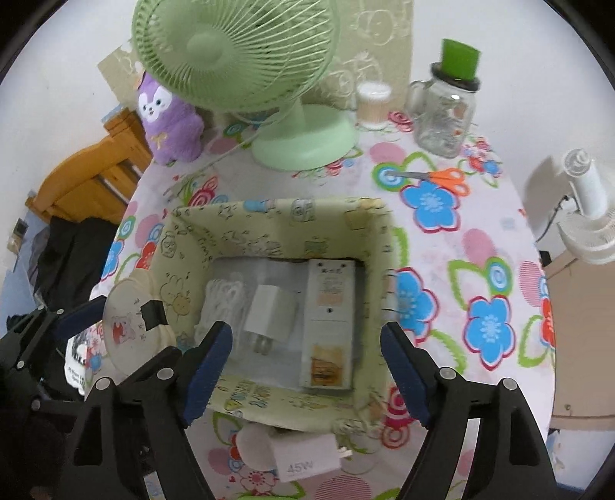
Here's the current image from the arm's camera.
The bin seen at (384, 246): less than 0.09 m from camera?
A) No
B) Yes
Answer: A
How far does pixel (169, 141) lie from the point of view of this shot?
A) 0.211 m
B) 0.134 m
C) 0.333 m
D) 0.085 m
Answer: C
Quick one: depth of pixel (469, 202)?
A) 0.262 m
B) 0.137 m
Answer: A
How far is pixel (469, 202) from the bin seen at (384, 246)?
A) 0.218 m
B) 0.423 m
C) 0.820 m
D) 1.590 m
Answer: A
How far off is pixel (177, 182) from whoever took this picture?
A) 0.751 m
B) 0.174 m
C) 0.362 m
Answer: C
